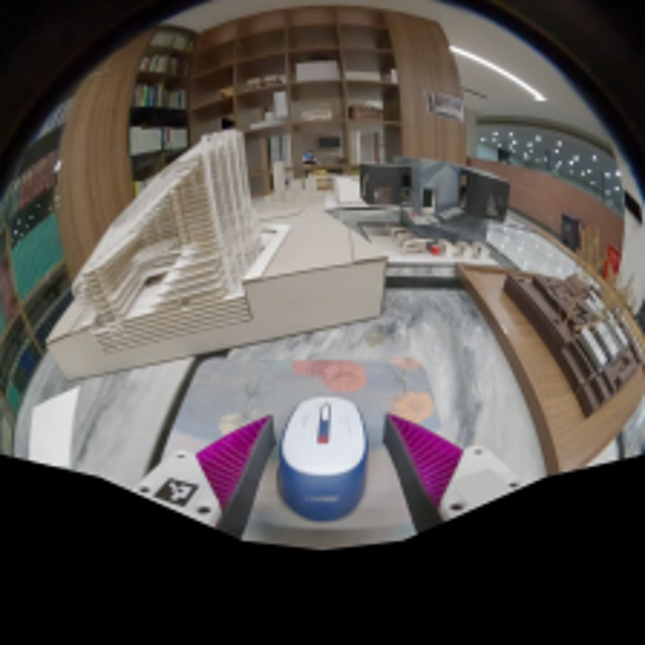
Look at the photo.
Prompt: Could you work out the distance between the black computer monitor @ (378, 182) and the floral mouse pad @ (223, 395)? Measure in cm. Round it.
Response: They're about 50cm apart.

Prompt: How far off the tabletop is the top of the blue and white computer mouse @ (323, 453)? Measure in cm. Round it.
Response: It reaches 4cm.

